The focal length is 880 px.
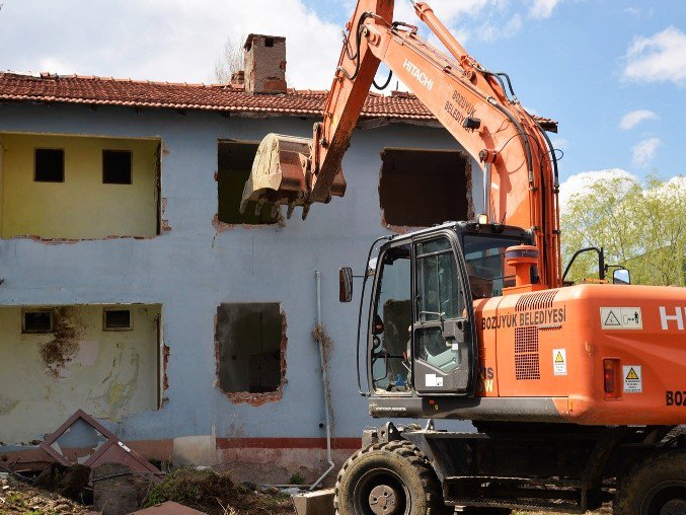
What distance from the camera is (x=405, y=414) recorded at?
8285 millimetres

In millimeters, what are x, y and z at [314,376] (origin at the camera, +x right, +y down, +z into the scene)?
(-472, 1995, 14891)

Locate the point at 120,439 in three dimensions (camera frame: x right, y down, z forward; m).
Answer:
(-3.49, 2.85, 14.06)

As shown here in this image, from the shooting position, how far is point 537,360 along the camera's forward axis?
7113mm

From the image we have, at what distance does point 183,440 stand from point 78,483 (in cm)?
294

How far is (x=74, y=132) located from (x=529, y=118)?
9060mm

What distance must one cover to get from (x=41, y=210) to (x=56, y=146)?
3.87ft

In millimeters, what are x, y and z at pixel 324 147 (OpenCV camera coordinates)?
(-265, -1612, 12901)

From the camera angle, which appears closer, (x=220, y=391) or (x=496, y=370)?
(x=496, y=370)

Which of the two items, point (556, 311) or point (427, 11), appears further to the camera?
point (427, 11)

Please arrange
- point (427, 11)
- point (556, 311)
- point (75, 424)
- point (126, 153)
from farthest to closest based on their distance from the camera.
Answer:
point (126, 153) → point (75, 424) → point (427, 11) → point (556, 311)

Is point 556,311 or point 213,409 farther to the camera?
point 213,409

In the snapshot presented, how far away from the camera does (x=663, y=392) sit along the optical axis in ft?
22.3

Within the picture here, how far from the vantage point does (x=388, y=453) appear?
325 inches

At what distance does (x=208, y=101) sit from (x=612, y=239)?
759 inches

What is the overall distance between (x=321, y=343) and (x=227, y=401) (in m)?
1.82

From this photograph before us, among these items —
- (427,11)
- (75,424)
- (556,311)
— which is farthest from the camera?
(75,424)

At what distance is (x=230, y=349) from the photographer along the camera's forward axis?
69.6ft

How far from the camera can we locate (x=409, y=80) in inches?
396

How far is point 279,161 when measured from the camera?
43.9 ft

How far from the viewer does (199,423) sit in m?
14.4

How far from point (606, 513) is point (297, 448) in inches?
231

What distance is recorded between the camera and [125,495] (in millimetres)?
11016
